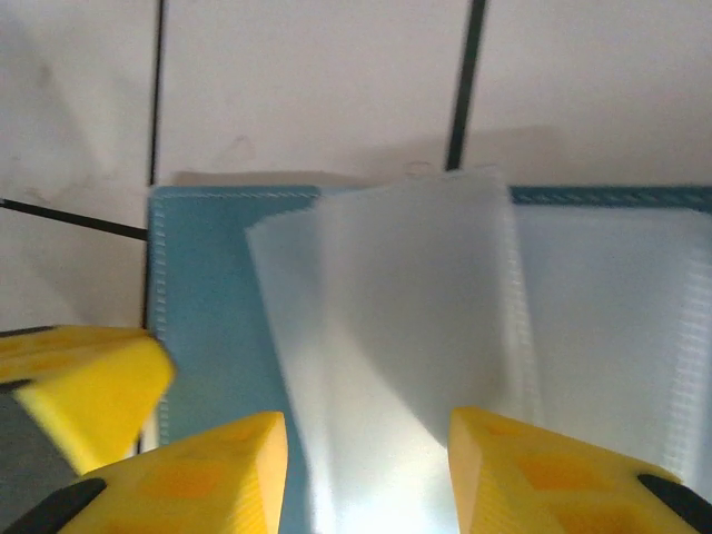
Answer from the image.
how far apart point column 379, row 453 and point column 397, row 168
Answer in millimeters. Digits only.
72
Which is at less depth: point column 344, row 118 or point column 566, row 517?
point column 566, row 517
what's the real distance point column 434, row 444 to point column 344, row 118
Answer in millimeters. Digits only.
84
